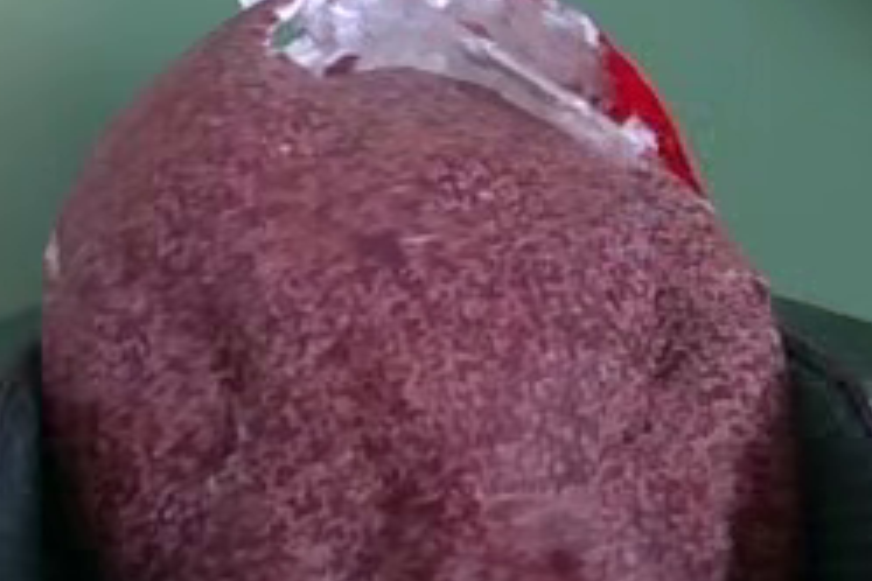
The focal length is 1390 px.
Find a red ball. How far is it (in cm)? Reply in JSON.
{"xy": [425, 509], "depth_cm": 6.9}
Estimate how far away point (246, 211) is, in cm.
7.8
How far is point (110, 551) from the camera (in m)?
0.075
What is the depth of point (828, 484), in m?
0.076
